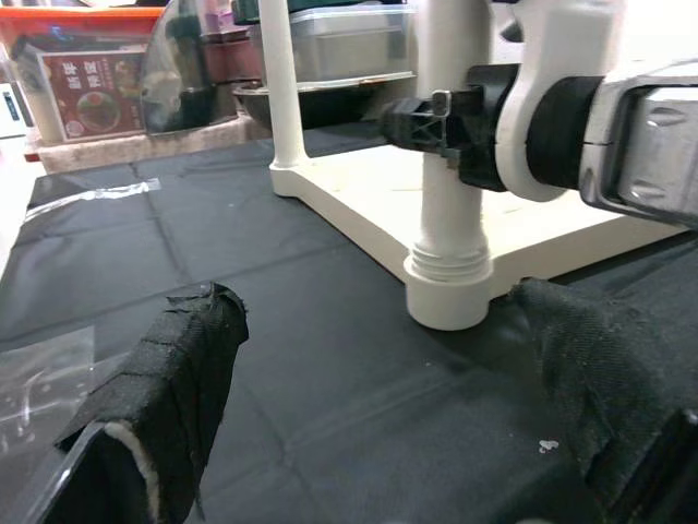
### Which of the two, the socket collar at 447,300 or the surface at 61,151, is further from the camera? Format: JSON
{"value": "surface at 61,151"}

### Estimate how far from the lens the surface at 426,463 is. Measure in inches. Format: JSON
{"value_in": 7.8}

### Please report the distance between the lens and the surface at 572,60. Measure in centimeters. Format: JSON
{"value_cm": 17.5}

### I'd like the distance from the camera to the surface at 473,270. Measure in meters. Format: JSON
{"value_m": 0.264}

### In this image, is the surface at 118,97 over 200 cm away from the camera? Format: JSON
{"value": false}

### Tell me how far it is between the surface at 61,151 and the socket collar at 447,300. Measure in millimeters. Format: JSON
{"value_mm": 1068}

